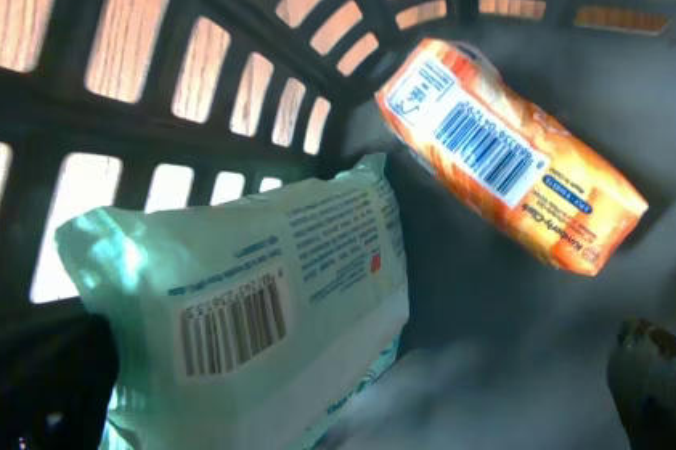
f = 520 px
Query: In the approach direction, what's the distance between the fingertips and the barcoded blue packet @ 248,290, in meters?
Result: About 0.012 meters along the axis.
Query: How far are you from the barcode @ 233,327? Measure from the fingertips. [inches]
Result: approx 0.9 inches
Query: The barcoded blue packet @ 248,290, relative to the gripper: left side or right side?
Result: The answer is left.
